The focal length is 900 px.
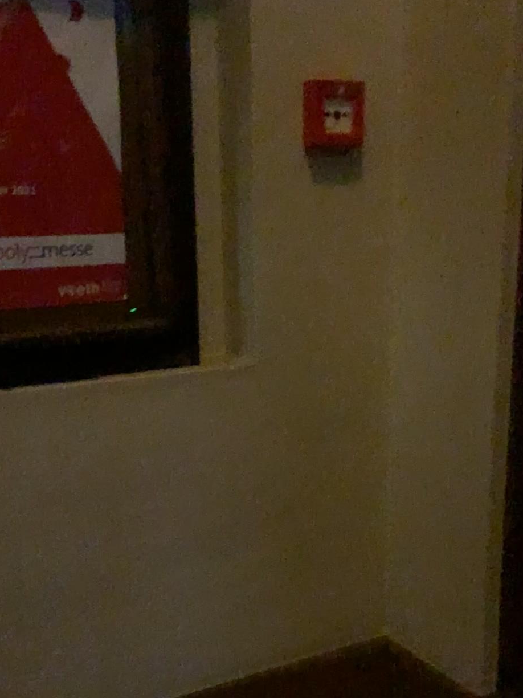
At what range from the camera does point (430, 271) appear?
6.85ft

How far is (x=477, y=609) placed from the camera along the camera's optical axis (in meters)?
1.99

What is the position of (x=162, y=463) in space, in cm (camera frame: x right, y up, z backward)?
(-21, -24, -191)

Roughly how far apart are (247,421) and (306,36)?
0.83m

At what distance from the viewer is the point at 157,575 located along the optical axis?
1945mm

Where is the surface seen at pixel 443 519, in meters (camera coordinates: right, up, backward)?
(0.42, -0.40, -2.10)

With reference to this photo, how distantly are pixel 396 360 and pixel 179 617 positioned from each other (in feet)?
2.56

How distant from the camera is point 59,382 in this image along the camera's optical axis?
5.89 ft

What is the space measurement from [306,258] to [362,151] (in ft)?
0.90

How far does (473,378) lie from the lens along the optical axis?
6.39ft

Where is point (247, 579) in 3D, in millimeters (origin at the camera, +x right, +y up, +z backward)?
(-33, -533, -2067)

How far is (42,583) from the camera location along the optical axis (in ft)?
5.94

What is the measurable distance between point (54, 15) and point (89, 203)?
0.37m

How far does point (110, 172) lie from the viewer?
1903 millimetres

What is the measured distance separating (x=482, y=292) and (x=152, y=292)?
2.24 ft

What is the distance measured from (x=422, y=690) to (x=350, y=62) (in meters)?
1.48

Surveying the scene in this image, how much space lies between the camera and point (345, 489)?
2.18m

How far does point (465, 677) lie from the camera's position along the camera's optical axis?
2055 millimetres
